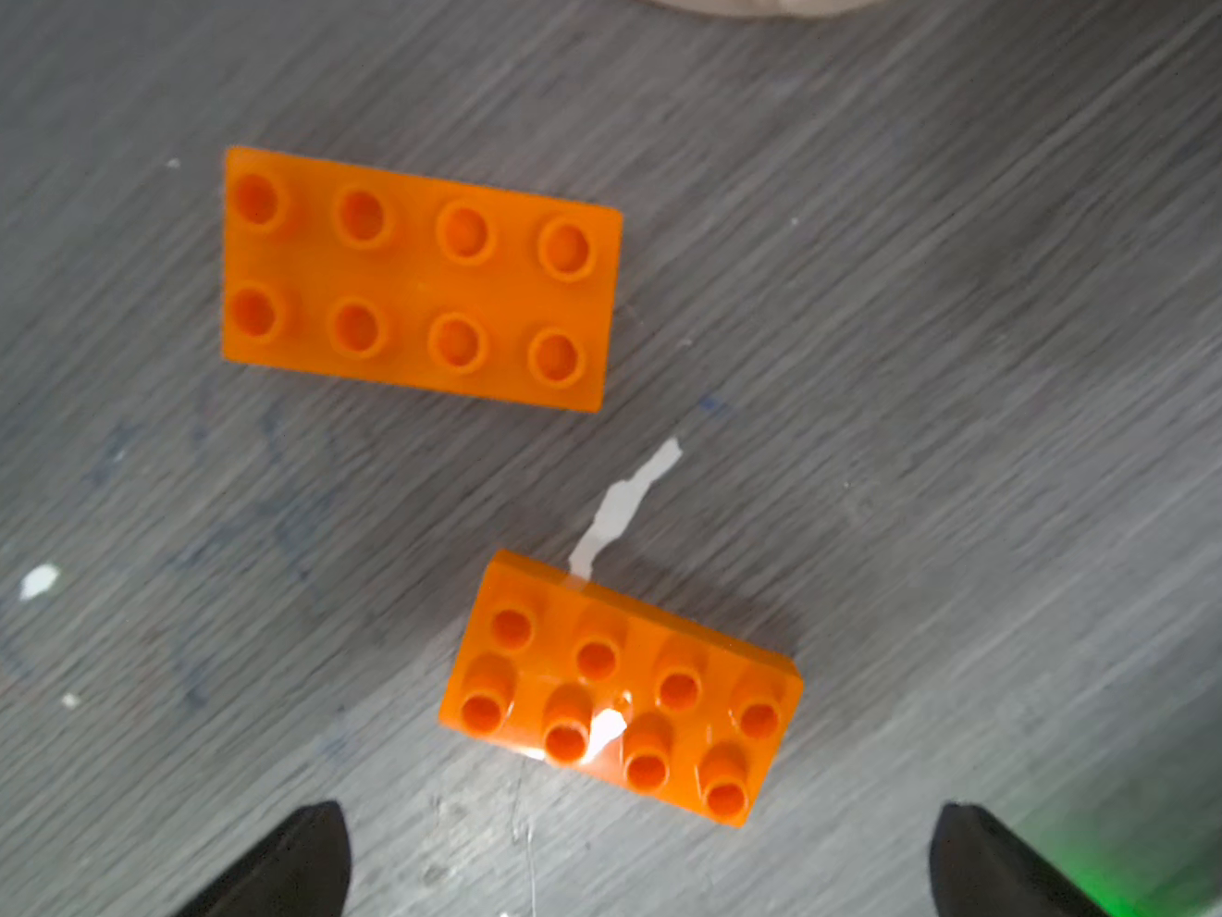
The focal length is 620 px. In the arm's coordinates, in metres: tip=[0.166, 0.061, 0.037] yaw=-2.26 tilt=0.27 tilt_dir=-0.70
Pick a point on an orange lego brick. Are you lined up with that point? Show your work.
Orange lego brick: pixel (410, 280)
Going straight down, the gripper lands at: (664, 755)
Error right in the image: about -0.041 m
Error up in the image: about 0.078 m
Image right, in the arm's axes = (cos(yaw), sin(yaw)) = (cos(-2.26), sin(-2.26)) = (-0.636, -0.772)
Image up, in the arm's axes = (-sin(yaw), cos(yaw)) = (0.772, -0.636)
Move = error right * image right + error up * image up = -0.041 * (-0.636, -0.772) + 0.078 * (0.772, -0.636) = (0.086, -0.018) m
Goal = tip + move = (0.166, 0.061) + (0.086, -0.018) = (0.252, 0.043) m
Length of the move = sqrt(0.086^2 + (-0.018)^2) = 0.088 m
Lined up (within 0.02 m)? 0.088 >= 0.02, so no
